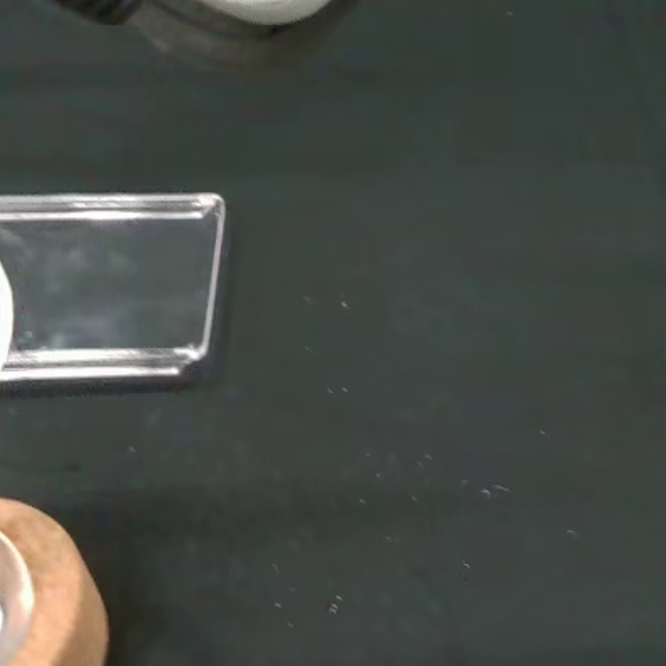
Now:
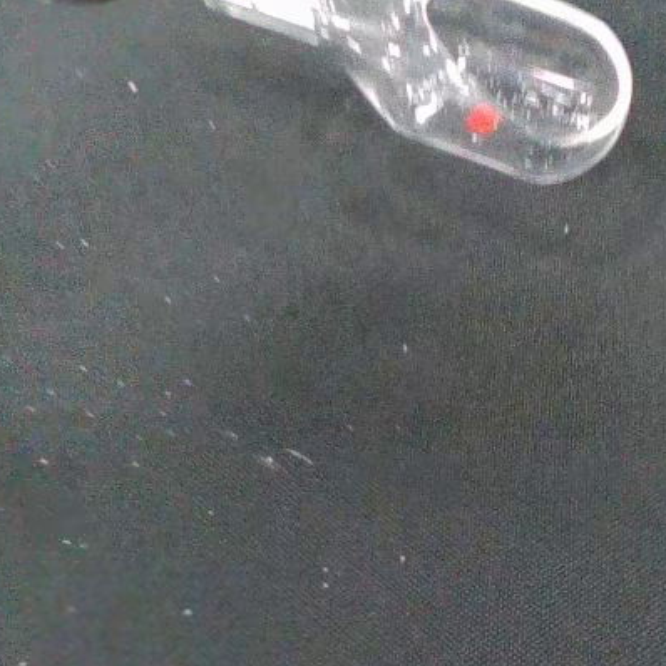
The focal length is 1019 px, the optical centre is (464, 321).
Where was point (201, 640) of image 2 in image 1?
[477, 578]
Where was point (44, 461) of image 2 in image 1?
[357, 499]
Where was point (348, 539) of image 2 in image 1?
[542, 523]
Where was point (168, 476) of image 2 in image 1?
[432, 501]
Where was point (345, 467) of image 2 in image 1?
[530, 488]
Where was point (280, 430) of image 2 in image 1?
[488, 473]
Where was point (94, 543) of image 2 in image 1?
[401, 537]
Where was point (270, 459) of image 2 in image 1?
[487, 488]
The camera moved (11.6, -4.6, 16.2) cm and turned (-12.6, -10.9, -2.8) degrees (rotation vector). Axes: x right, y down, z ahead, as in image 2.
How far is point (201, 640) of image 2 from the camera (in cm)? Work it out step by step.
Same point in image 1: (477, 578)
Lens distortion: small
Corrected for the turn = (477, 578) rotated by (12.6, 10.9, 2.8) degrees = (664, 356)
Shift in x = 664 - 201 = 463 px
Pixels from centre = 664 - 464 = 200 px
Depth = (focal length * move right - pixels from centre * move ahead) / shift = (1019 * 11.6 - 200 * 16.2) / 463 = (11820.4 - 3240) / 463 = 8580.4 / 463 = 18.5 cm
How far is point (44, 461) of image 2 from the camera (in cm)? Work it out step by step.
Same point in image 1: (357, 499)
Lens distortion: small
Corrected for the turn = (357, 499) rotated by (12.6, 10.9, 2.8) degrees = (549, 272)
Shift in x = 549 - 44 = 505 px
Pixels from centre = 549 - 464 = 85 px
Depth = (focal length * move right - pixels from centre * move ahead) / shift = (1019 * 11.6 - 85 * 16.2) / 505 = (11820.4 - 1377) / 505 = 10443.4 / 505 = 20.7 cm
